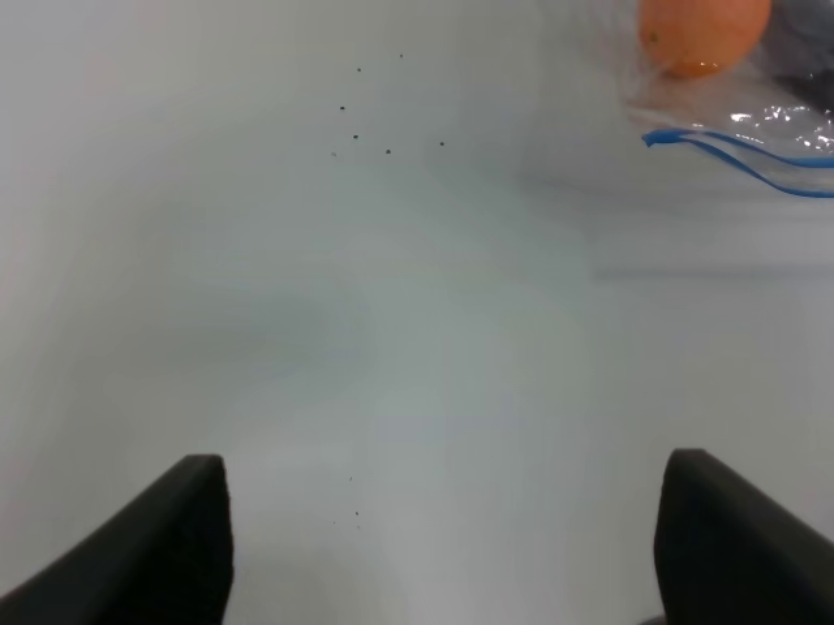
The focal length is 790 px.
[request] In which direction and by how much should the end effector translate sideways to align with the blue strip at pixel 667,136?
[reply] Right 14.9 centimetres
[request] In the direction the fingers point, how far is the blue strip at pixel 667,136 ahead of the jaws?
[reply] Roughly 39.2 centimetres
